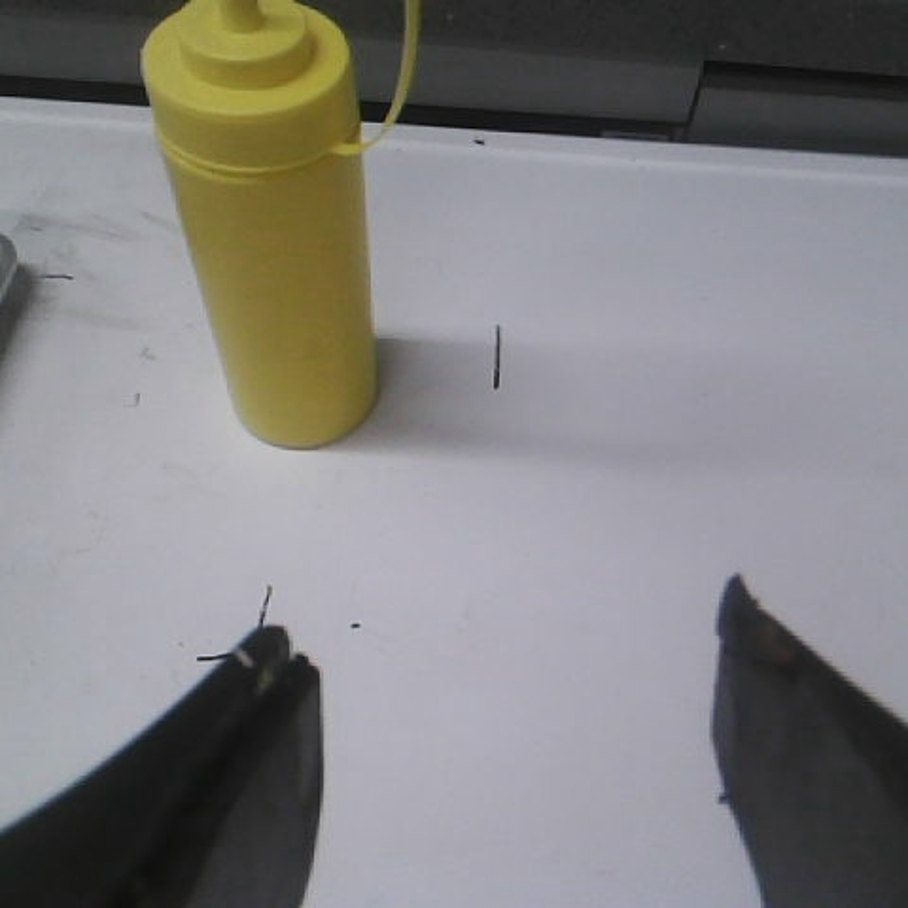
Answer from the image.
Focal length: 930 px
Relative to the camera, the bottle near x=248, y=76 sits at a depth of 10.3 inches.
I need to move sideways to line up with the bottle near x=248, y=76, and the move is 2.9 inches to the left.
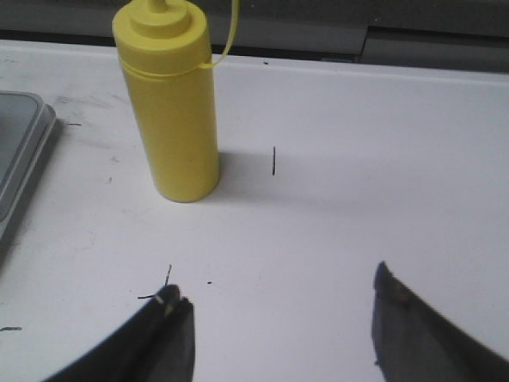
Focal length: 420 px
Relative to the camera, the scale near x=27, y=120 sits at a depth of 15.3 inches.
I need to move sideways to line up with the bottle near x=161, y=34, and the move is 2.9 inches to the left.
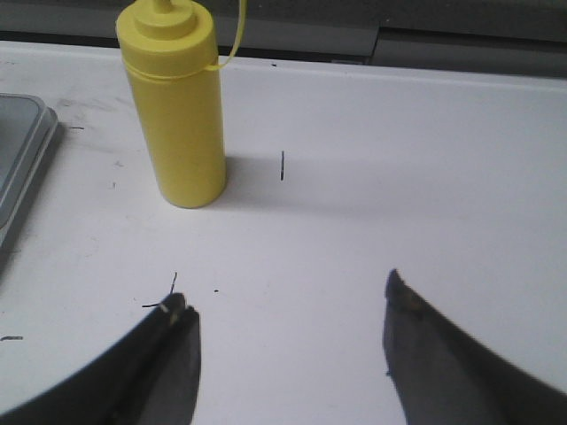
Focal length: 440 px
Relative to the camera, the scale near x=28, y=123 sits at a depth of 15.3 inches.
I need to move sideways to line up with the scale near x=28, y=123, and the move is 9.0 inches to the left.
